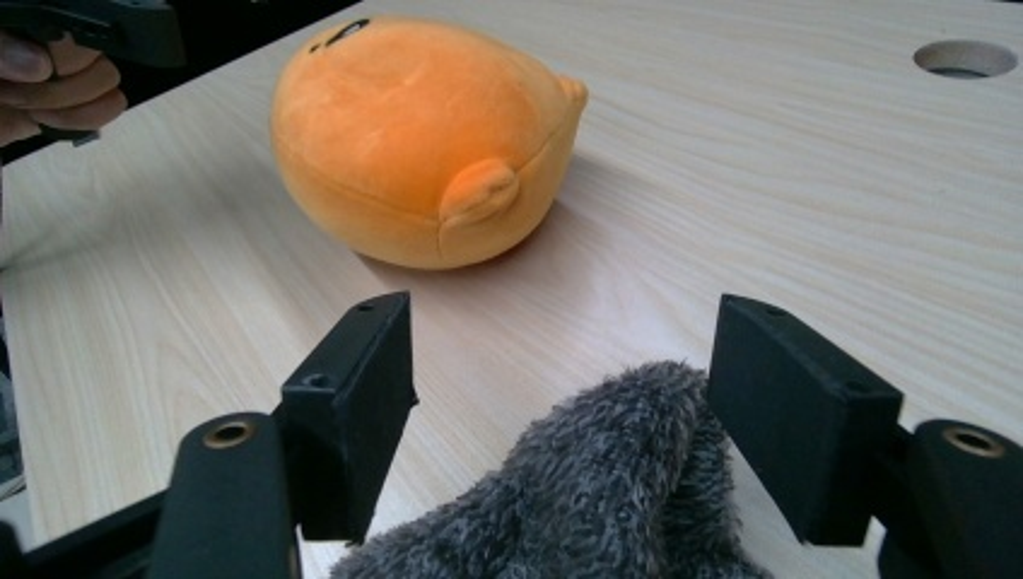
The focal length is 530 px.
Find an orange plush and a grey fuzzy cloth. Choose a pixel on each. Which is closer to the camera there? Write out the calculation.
Orange plush: at (423, 119), depth ≈ 20.4 cm
Grey fuzzy cloth: at (601, 503), depth ≈ 10.5 cm
Depths: 10.5 < 20.4
Closer: grey fuzzy cloth
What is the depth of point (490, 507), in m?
0.132
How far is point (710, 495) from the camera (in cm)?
13.1
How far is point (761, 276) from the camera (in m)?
0.232
